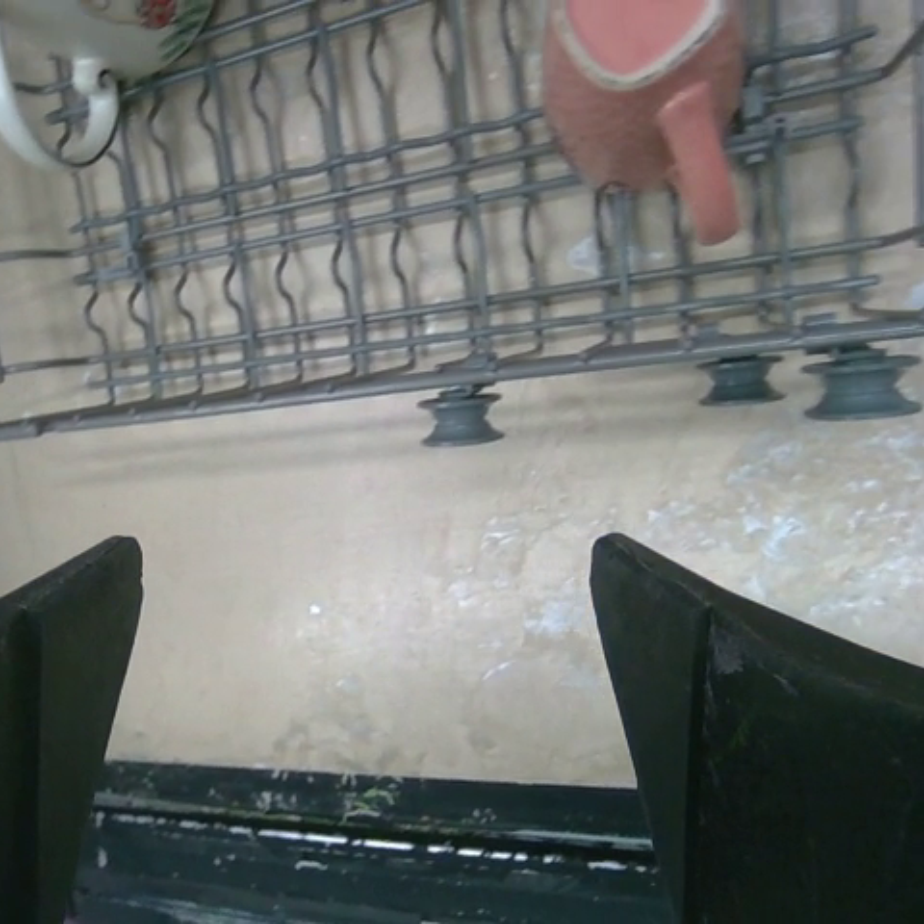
Query: If you covered the right half of this photo with your hand, would most of the pink ceramic mug at x=641, y=76 still be visible?
Options: yes | no
Result: no
Query: From the camera's view, which way would the pink ceramic mug at x=641, y=76 have to be slid to move it away from the gripper, left or right?
Options: right | left
Result: right
